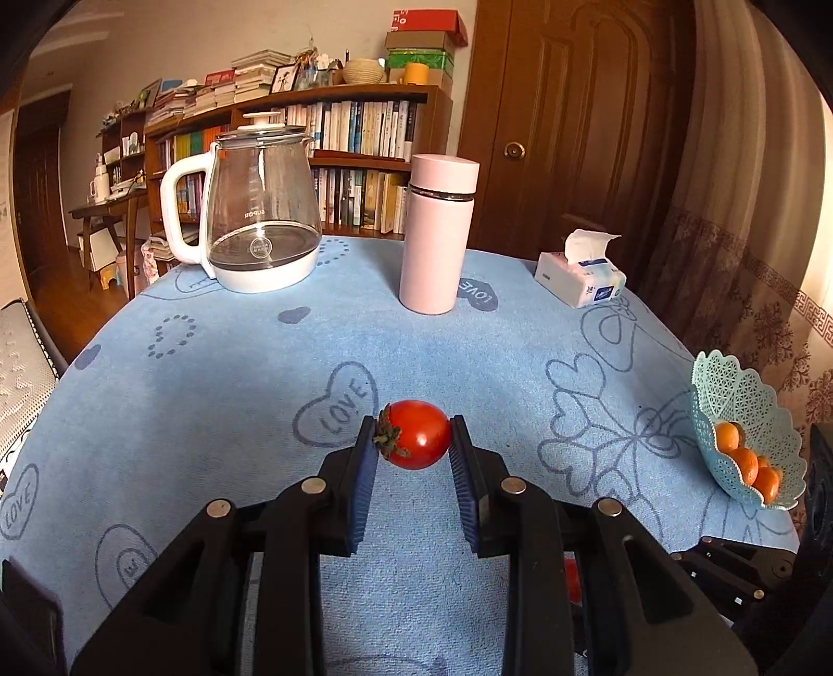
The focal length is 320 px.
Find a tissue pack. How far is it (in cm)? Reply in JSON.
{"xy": [578, 276], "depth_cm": 37.8}
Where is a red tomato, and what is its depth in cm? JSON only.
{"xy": [417, 434], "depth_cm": 10.6}
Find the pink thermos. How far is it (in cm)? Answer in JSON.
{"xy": [438, 234], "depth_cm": 28.7}
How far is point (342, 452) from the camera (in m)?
0.099
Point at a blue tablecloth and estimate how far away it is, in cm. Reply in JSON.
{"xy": [209, 390], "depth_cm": 20.8}
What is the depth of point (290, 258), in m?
0.329
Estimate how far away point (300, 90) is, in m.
0.792
